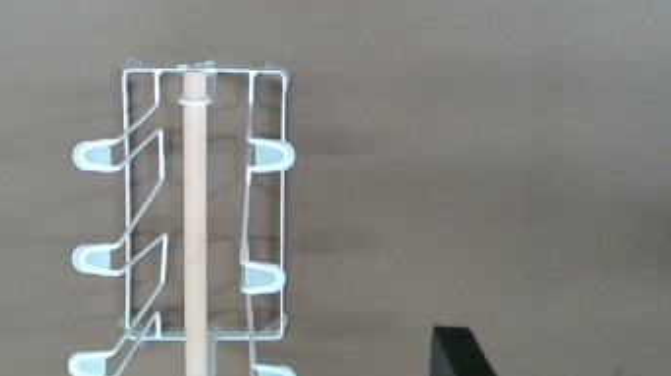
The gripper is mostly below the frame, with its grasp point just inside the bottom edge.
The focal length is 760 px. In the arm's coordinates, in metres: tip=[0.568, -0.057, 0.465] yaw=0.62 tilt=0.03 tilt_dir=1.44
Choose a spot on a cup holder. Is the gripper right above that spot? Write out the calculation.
Cup holder: at (191, 243)
Going straight down, the gripper lands at: (231, 124)
Offset right in the picture ≈ -0.024 m
Offset up in the picture ≈ -0.053 m
Picture right, in the arm's axes = (cos(yaw), sin(yaw)) = (cos(0.62), sin(0.62)) = (0.814, 0.581)
Picture up, in the arm's axes = (-sin(yaw), cos(yaw)) = (-0.581, 0.814)
Move = offset right × picture right + offset up × picture up = -0.024 × (0.814, 0.581) + (-0.053) × (-0.581, 0.814) = (0.011, -0.057) m
Goal = tip + move = (0.568, -0.057) + (0.011, -0.057) = (0.579, -0.114) m
Distance to move = √(0.011² + (-0.057)²) = 0.058 m
Lined up (within 0.02 m)? 0.058 ≥ 0.02, so no
